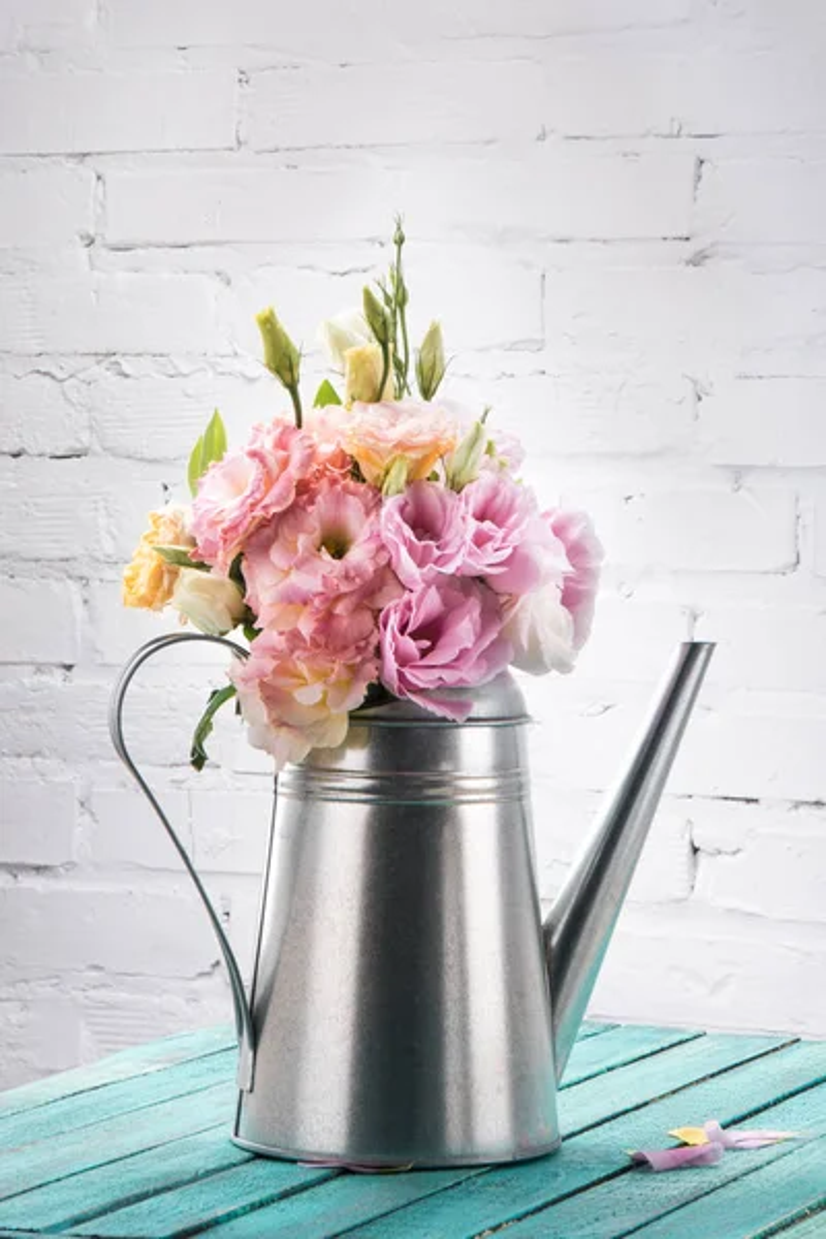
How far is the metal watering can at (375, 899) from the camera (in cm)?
148.2
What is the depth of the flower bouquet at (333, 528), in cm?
146.2
